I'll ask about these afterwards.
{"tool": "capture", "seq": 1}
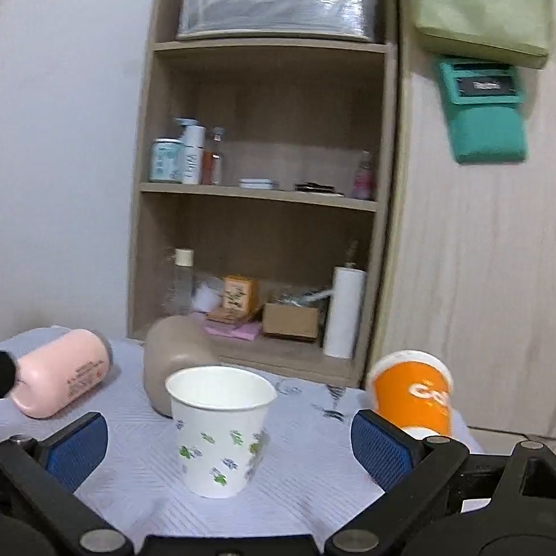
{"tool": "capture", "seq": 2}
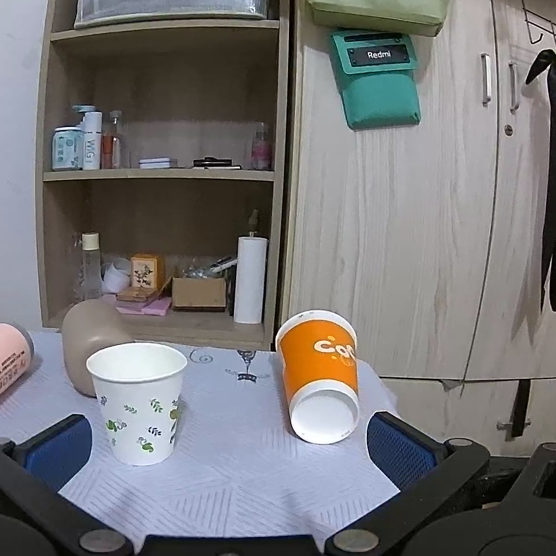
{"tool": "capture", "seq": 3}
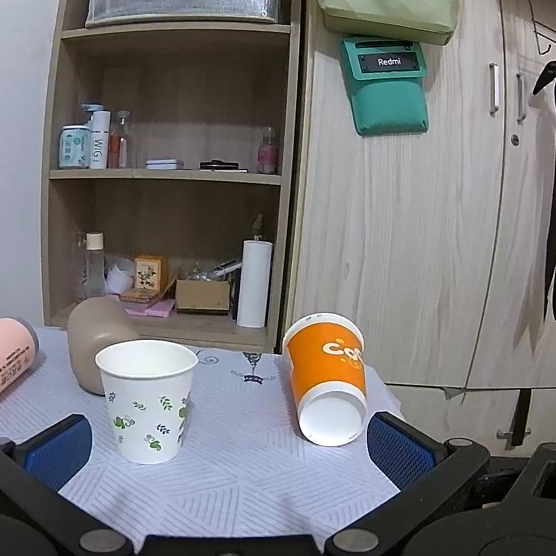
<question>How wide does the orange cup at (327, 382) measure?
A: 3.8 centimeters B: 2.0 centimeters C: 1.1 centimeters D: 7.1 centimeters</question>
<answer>D</answer>
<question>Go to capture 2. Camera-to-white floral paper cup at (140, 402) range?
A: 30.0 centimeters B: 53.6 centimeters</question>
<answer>A</answer>
